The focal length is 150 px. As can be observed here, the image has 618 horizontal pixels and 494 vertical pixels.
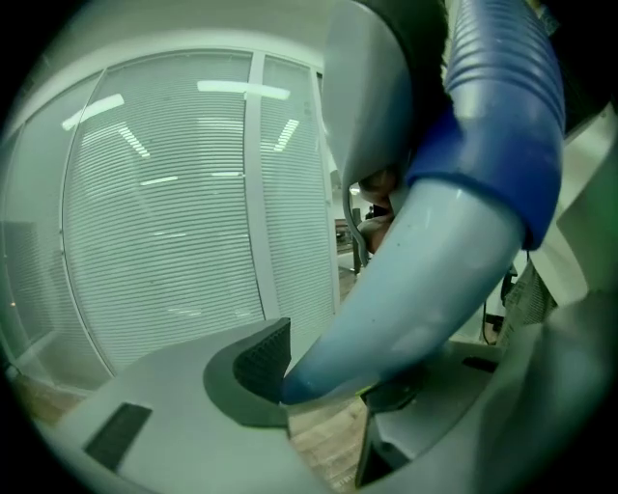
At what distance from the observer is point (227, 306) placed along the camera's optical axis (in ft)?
2.26

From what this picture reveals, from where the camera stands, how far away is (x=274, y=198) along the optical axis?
77.2cm

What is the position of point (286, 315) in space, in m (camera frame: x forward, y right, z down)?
(0.854, -0.167, 0.432)

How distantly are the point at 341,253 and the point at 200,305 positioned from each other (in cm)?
418.4

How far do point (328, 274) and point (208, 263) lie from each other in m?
0.73

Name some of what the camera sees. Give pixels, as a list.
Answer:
- pale pole (425,260)

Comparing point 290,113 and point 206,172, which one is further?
point 290,113

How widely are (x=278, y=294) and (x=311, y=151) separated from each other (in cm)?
92.5

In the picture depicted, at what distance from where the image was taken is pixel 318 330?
98.4cm

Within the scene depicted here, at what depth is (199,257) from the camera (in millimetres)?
613

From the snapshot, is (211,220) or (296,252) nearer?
(211,220)

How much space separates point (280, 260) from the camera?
81.6 cm

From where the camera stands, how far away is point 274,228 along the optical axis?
0.79 m

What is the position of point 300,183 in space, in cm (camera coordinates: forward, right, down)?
(83.7, -7.4, -38.6)

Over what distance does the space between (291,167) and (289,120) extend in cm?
34.5

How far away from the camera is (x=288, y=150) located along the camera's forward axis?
776 millimetres

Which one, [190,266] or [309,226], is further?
[309,226]

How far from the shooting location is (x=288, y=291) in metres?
0.85
